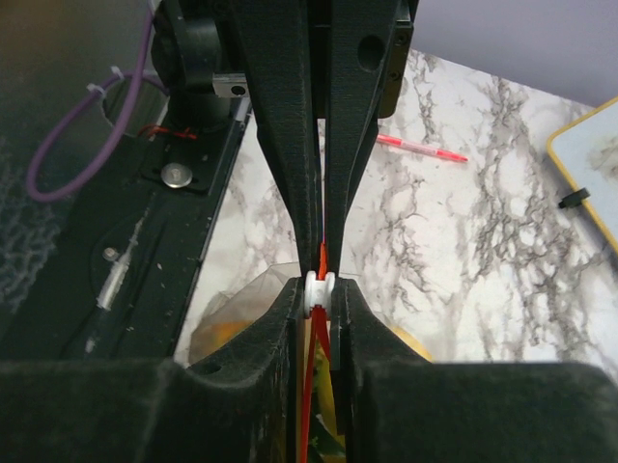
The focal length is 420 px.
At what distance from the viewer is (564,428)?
29 millimetres

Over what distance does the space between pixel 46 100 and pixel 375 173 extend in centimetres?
35.8

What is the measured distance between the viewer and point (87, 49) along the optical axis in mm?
496

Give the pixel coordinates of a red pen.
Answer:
(422, 148)

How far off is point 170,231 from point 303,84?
1.044 feet

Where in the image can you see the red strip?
[307, 395]

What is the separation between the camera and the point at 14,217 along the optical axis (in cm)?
38.9

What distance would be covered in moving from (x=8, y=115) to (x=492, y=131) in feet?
1.881

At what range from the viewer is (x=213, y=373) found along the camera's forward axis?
7.0 cm

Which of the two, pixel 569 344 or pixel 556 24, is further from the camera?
pixel 556 24

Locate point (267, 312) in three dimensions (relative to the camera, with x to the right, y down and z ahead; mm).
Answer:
(-10, 21, 109)

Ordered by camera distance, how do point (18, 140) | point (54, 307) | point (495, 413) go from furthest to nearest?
point (18, 140), point (54, 307), point (495, 413)

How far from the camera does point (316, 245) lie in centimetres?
14.1

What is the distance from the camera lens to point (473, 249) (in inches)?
18.41

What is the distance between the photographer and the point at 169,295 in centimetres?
38.3

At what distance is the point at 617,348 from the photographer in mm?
440

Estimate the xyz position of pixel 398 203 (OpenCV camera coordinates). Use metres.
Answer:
(0.104, -0.033, 0.480)

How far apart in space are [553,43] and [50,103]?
685 millimetres

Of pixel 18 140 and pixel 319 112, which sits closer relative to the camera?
pixel 319 112
